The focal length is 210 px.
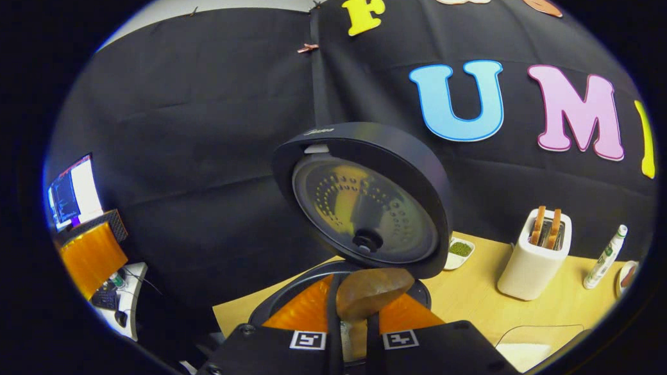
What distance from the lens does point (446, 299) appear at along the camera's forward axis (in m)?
0.36

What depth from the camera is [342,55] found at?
689 mm

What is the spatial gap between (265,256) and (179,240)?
1.686 feet

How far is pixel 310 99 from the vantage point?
82.1 centimetres

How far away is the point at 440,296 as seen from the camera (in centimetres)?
37.3

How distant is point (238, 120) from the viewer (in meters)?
0.86

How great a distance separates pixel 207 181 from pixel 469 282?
1092 millimetres

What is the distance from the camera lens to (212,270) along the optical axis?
921 mm

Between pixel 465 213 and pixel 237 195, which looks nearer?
pixel 465 213

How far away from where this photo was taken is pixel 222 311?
41.0 cm

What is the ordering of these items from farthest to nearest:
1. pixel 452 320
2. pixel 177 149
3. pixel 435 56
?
pixel 177 149 > pixel 435 56 > pixel 452 320

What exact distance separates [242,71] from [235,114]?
0.839 ft

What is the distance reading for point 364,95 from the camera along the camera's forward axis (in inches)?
27.68

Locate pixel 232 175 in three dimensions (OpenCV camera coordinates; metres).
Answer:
(-0.491, -0.061, 0.915)

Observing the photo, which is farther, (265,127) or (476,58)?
(265,127)

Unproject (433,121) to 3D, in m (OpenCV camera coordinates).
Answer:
(0.331, -0.252, 0.599)

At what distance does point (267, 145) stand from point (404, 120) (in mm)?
658
